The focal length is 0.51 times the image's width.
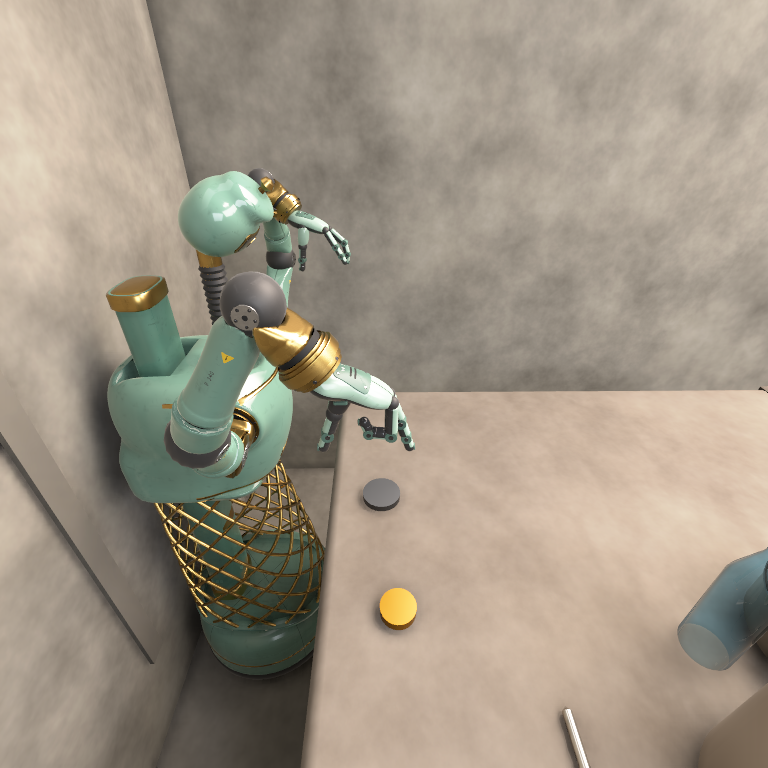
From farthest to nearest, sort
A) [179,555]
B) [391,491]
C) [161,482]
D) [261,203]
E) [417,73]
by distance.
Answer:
[417,73] > [179,555] > [161,482] > [391,491] > [261,203]

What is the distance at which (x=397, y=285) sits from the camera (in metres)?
1.416

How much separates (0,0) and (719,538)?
4.609 feet

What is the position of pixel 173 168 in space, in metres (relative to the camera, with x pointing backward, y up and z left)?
(-1.138, 0.595, 0.581)

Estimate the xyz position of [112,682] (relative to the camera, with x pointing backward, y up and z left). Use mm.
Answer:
(-864, -626, 570)

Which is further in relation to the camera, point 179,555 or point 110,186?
point 179,555

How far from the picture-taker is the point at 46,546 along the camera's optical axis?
694mm

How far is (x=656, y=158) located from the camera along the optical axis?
47.85 inches

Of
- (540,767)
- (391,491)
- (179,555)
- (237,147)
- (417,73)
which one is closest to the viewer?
(540,767)

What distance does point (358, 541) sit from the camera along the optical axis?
67.8cm

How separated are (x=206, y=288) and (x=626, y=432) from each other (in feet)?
2.992

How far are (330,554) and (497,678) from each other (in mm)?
287

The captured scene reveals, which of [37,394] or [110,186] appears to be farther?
[110,186]

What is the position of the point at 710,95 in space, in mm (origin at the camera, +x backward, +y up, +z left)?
(-1132, 793, -898)

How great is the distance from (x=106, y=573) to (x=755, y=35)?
6.550ft

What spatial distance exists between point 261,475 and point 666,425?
91.4 cm

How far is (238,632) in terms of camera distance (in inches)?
43.62

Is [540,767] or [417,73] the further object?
[417,73]

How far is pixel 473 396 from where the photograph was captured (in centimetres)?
102.5

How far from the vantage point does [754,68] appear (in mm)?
1101

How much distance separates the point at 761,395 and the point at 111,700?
1654mm

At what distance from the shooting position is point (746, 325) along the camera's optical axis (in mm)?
1526

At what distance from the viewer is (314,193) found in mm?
1251
